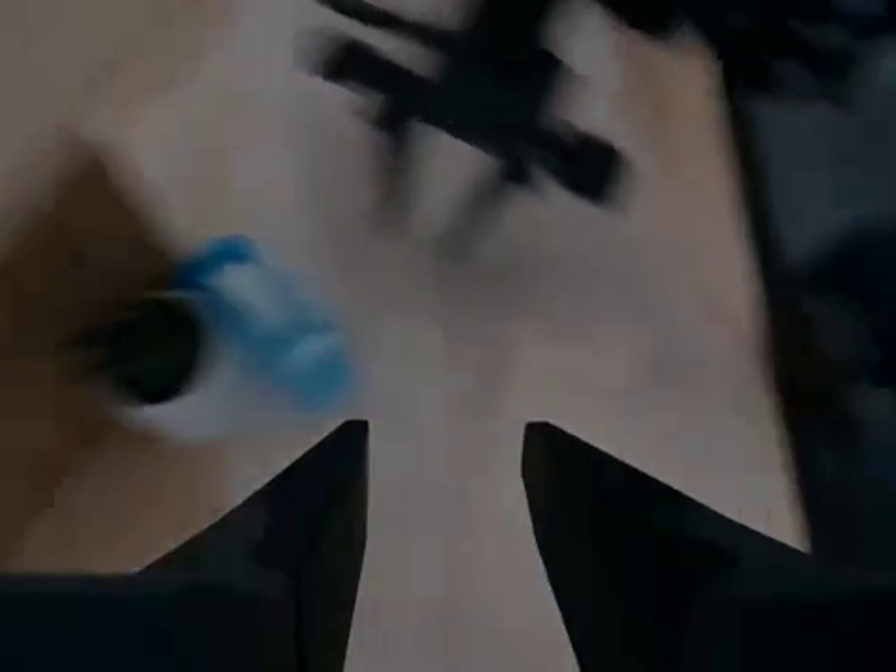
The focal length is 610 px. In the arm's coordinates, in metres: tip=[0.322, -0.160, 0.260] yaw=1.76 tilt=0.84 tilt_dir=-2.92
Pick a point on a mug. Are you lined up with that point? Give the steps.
Mug: at (224, 346)
Going straight down, the gripper lands at: (425, 593)
Offset right in the picture ≈ -0.110 m
Offset up in the picture ≈ 0.125 m
Picture right, in the arm's axes = (cos(yaw), sin(yaw)) = (cos(1.76), sin(1.76)) = (-0.188, 0.982)
Picture up, in the arm's axes = (-sin(yaw), cos(yaw)) = (-0.982, -0.188)
Move = offset right × picture right + offset up × picture up = -0.110 × (-0.188, 0.982) + 0.125 × (-0.982, -0.188) = (-0.102, -0.132) m
New position = tip + move = (0.322, -0.160) + (-0.102, -0.132) = (0.220, -0.292) m
Distance to move = √((-0.102)² + (-0.132)²) = 0.167 m
Lined up (within 0.02 m)? 0.167 ≥ 0.02, so no
